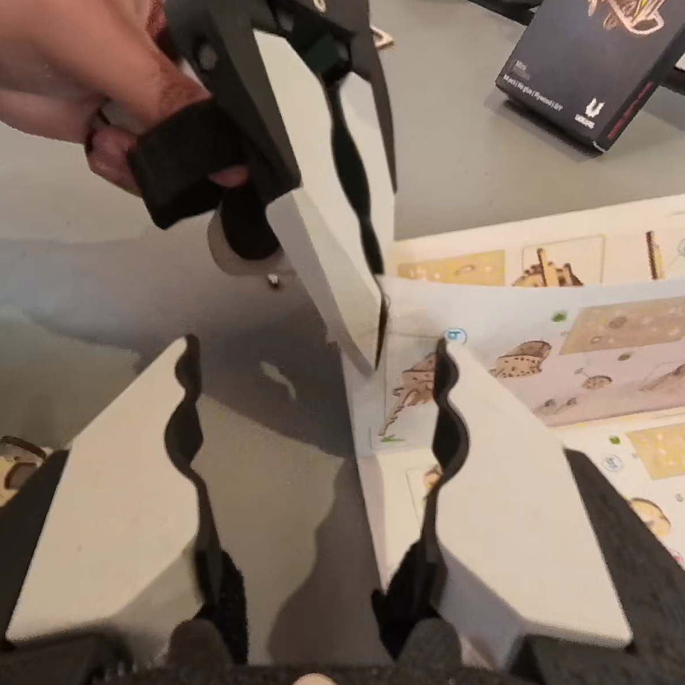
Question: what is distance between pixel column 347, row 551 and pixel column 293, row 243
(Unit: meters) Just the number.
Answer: 0.12

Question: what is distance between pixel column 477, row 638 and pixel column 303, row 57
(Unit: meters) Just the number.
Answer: 0.17

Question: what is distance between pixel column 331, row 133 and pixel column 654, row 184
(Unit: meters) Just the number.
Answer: 0.25

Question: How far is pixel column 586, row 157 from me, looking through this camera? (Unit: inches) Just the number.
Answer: 13

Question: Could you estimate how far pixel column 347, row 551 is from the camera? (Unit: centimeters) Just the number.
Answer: 18

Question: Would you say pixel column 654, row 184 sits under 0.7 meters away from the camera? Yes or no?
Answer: Yes.

